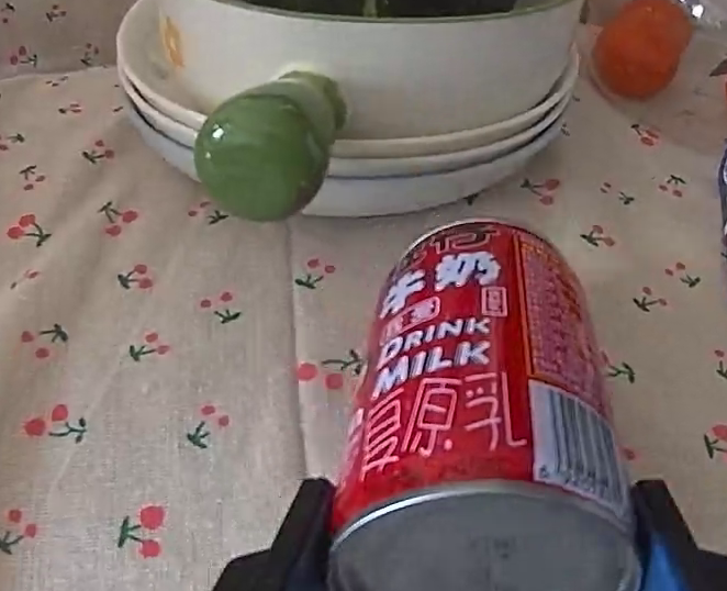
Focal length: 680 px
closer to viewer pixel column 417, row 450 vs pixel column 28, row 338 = pixel column 417, row 450
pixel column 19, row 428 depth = 16.1 centimeters
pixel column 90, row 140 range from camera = 24.9 centimeters
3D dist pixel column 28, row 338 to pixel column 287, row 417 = 8.3 centimeters
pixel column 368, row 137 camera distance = 18.5 centimeters
